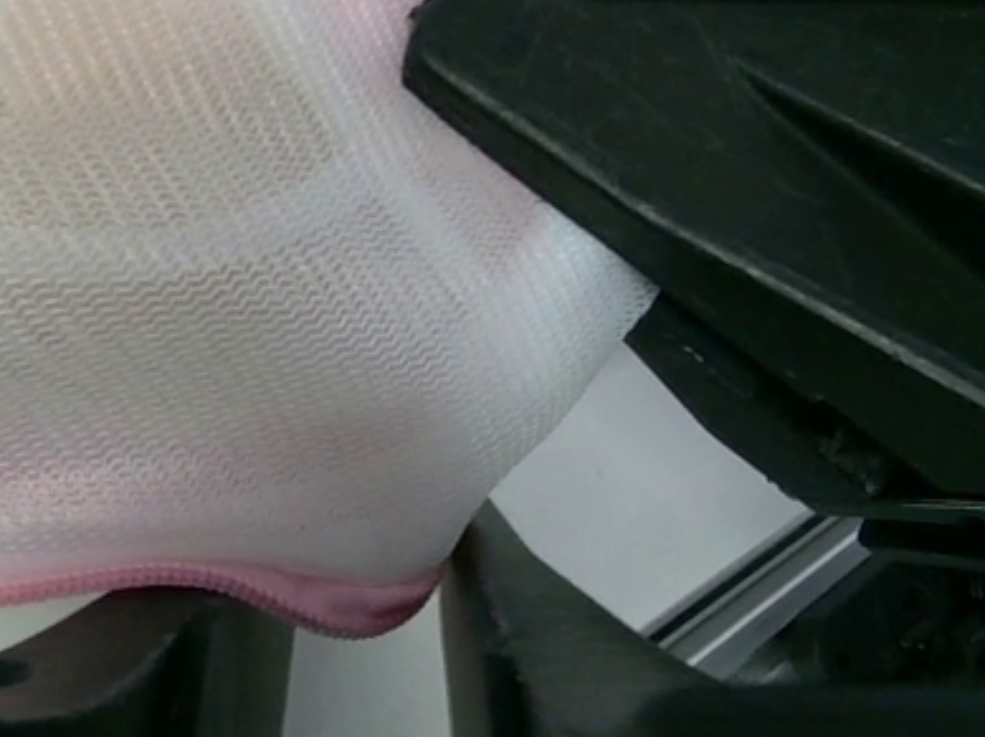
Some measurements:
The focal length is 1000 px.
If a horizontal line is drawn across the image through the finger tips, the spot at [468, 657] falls below it.
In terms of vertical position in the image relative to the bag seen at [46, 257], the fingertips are further down.
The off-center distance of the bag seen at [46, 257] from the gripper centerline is 26 mm to the left.
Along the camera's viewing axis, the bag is 88 mm out.
